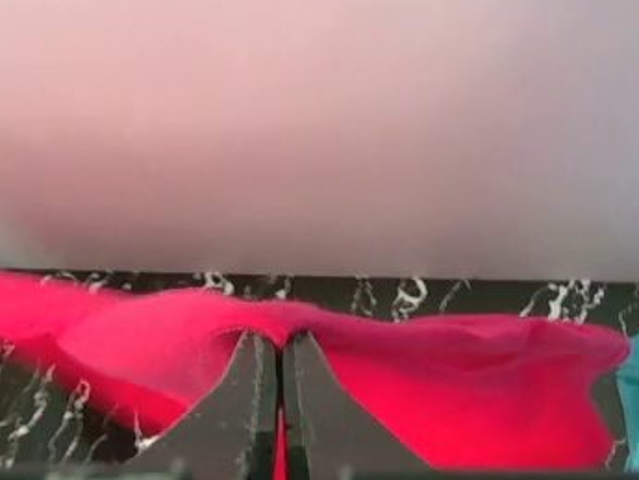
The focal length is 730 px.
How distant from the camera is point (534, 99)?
0.462m

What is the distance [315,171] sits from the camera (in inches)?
22.77

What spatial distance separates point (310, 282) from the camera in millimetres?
727

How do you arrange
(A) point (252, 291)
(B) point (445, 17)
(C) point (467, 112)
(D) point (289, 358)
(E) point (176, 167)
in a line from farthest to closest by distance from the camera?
(A) point (252, 291), (E) point (176, 167), (C) point (467, 112), (B) point (445, 17), (D) point (289, 358)

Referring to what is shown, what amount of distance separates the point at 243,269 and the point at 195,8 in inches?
13.74

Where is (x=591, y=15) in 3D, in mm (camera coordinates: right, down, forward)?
(148, -122, 400)

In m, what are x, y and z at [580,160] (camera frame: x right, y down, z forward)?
(0.177, -0.054, 0.500)

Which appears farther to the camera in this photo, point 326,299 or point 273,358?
point 326,299

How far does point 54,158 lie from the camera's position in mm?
650

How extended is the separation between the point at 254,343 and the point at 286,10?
353 mm

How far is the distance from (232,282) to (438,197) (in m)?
0.275

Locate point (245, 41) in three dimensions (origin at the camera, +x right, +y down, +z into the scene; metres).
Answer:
(-0.049, -0.129, 0.473)

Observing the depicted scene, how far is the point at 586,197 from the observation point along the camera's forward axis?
1.747ft

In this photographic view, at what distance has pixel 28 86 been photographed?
1.856ft

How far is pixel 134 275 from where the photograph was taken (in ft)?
2.688

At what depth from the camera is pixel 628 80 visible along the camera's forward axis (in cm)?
43.2

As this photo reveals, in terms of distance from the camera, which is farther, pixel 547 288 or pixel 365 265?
pixel 365 265

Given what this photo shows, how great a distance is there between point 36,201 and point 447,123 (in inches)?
17.48

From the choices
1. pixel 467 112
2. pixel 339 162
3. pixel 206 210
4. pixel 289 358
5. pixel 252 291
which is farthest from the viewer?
pixel 252 291

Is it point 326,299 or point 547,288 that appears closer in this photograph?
point 547,288

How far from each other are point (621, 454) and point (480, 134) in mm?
256

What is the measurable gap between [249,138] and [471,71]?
0.608 ft

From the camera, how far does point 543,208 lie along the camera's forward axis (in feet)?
1.819
